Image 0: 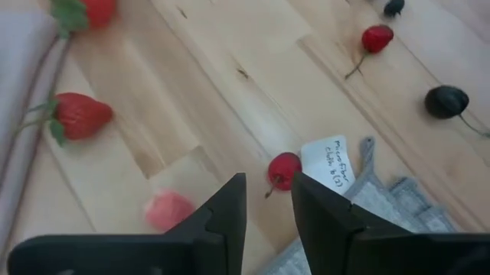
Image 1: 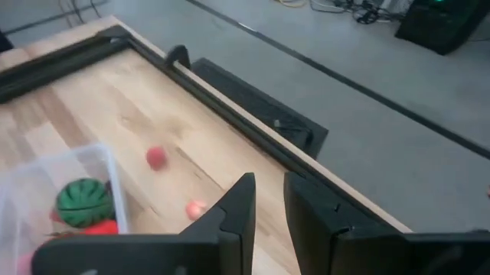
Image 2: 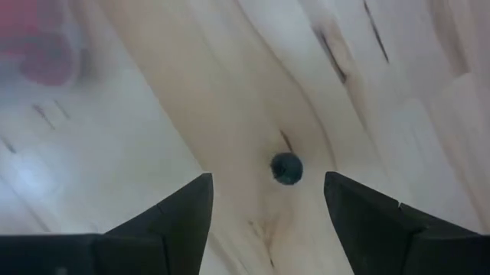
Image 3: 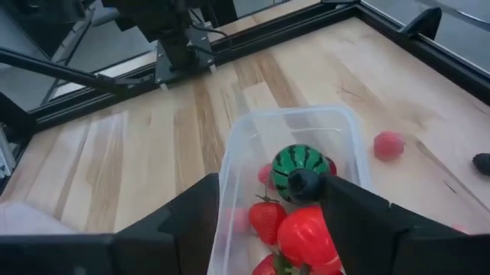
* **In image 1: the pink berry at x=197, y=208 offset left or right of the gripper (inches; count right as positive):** -3.0
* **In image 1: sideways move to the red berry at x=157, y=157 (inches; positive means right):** -5.8
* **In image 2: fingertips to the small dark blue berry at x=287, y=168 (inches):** 0.5
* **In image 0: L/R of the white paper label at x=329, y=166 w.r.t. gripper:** right
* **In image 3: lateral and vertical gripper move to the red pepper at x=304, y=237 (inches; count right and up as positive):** [1.5, -3.6]
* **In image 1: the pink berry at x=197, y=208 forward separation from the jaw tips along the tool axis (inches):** 7.2
